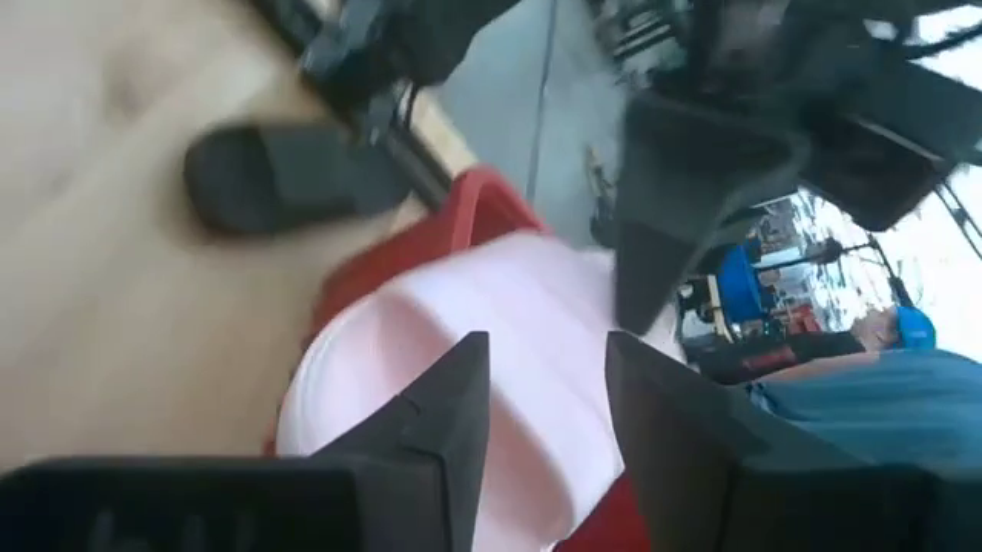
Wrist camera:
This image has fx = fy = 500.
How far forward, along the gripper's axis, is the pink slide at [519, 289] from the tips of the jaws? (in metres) 0.073 metres along the approach axis.
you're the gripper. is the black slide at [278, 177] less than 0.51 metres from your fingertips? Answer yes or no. Yes.
